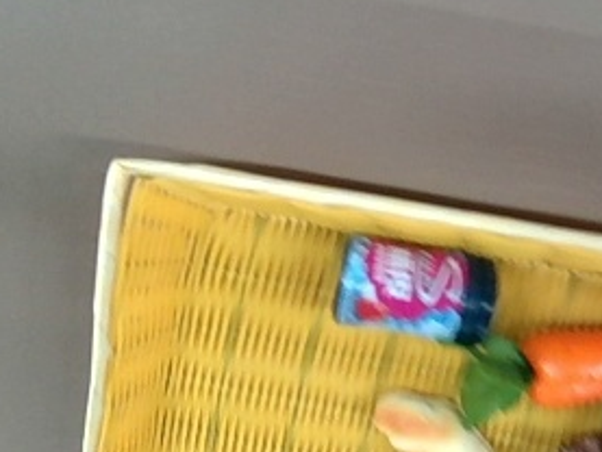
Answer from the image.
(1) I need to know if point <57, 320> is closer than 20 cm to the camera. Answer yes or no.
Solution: no
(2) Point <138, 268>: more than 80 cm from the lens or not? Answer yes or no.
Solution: no
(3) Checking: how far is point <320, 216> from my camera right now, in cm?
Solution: Somewhere near 42.8 cm.
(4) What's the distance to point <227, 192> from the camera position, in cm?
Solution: Point <227, 192> sits about 40.7 cm away.
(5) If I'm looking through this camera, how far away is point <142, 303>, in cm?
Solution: Approximately 45.1 cm.
